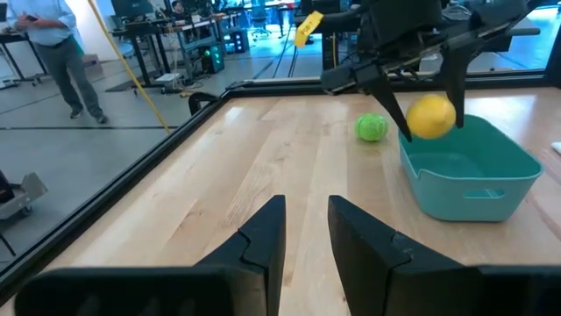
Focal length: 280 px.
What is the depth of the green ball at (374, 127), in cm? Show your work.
Real span: about 4.8 cm
Edge pixels: (355, 127), (387, 127)
Span in pixels = 387 - 355 = 32 px
Depth = focal length * real span / span in pixels = 280 * 4.8 / 32 = 42.0 cm
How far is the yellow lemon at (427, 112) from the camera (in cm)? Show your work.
Real span: about 4.1 cm
Edge pixels: (419, 99), (442, 135)
Span in pixels = sqrt((442 - 419)^2 + (135 - 99)^2) = 43 px
Depth = focal length * real span / span in pixels = 280 * 4.1 / 43 = 26.7 cm
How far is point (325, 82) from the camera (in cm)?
29.5
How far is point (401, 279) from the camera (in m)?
0.055
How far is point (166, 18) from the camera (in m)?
3.543
